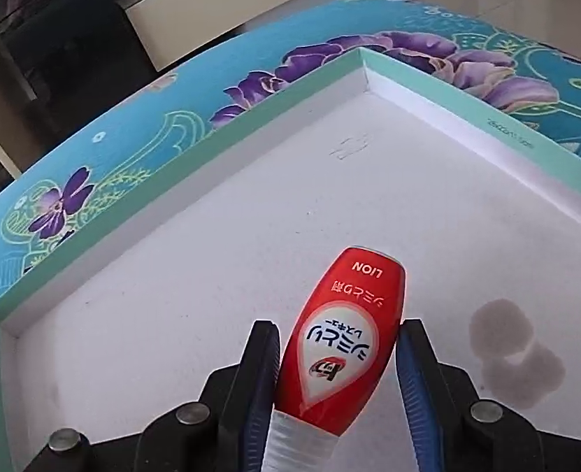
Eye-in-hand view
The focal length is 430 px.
I want to know how far the spot at pixel (391,152) is from the red bottle at (342,347). 142 millimeters
I want to know how far the spot at pixel (418,32) is from the spot at pixel (414,284). 220 millimeters
I want to know how far the spot at pixel (522,395) is from the spot at pixel (135,447). 123 millimeters
I want to know how far the spot at pixel (49,256) is from the spot at pixel (527,363). 244 millimeters
What's the camera's distance to the spot at pixel (135,447)? 74 millimeters
